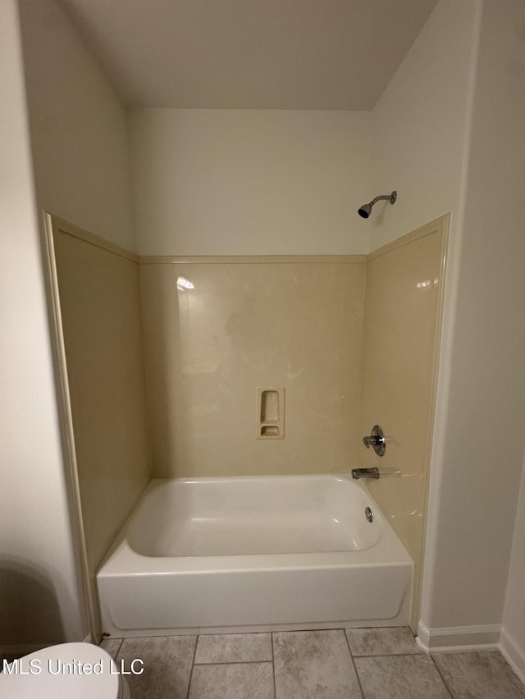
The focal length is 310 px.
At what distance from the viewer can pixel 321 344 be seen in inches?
73.0

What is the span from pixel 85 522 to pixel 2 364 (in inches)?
26.4

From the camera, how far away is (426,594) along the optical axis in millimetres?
1221

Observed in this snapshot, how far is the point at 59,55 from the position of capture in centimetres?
107

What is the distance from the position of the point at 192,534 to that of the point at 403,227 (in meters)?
2.01

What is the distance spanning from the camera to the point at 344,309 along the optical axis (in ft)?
6.02

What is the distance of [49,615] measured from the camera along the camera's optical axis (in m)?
1.17

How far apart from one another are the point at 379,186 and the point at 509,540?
1690 mm

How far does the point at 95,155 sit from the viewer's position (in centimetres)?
130

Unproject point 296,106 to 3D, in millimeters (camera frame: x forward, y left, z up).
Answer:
(1631, -181, 1298)

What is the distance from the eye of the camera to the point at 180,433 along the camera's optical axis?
1.90 metres

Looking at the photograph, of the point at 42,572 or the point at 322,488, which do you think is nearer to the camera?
the point at 42,572

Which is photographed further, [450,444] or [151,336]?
[151,336]

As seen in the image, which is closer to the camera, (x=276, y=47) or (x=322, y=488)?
(x=276, y=47)

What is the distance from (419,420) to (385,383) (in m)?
0.34

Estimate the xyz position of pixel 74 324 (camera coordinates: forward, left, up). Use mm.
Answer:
(1123, 690, 93)

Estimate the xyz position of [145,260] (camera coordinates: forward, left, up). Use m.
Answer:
(1.75, 0.67, 0.51)

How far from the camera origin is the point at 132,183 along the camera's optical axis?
1690 mm

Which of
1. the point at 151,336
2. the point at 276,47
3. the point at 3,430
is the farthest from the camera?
the point at 151,336

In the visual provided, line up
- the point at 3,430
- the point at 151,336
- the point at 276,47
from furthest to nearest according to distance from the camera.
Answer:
the point at 151,336 → the point at 276,47 → the point at 3,430

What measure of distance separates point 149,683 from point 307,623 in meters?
0.63

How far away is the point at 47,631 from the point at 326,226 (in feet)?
7.34

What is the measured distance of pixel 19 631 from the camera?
1.18m
